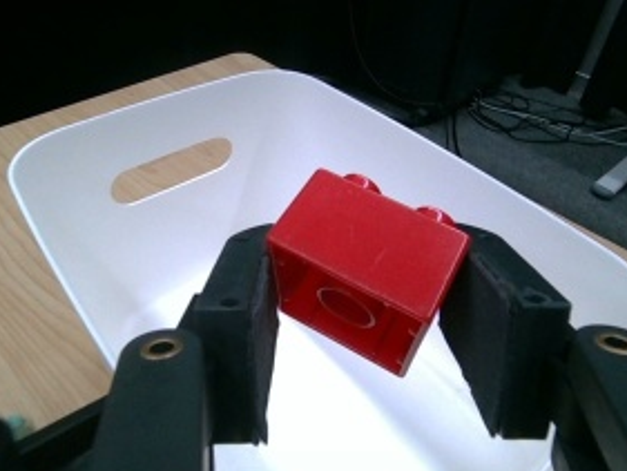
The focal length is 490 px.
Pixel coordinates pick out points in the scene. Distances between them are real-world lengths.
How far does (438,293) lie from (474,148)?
5.808 feet

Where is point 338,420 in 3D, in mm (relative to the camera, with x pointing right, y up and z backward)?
(15, -112, -293)

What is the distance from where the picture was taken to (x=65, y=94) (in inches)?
37.96

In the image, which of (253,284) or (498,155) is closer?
(253,284)

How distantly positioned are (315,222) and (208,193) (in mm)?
254

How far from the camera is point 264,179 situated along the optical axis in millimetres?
348

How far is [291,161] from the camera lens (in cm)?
33.6

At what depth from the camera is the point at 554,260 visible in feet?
0.72

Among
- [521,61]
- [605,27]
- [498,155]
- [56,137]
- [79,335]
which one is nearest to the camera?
[56,137]

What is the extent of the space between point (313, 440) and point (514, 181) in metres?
1.51

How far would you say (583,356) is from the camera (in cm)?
6.4

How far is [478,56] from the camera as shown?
66.55 inches

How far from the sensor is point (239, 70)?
0.64 metres

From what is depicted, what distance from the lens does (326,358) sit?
12.77 inches

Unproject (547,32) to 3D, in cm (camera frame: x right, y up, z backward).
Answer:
(94.1, 81.6, -191.0)

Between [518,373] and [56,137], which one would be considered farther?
[56,137]

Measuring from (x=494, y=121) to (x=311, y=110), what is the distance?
1.76 metres
